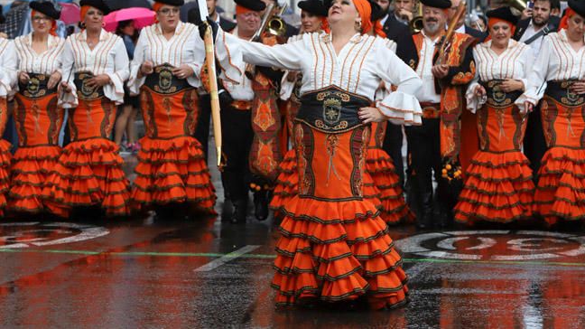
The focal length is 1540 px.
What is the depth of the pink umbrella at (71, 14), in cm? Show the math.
Endpoints: (70, 2), (69, 24)
Real size: about 29.1 cm
Size in the image = sqrt((70 - 69)^2 + (24 - 2)^2) = 22 px
Distance = focal length * real size / size in the image = 1540 * 29.1 / 22 = 2037.0 cm
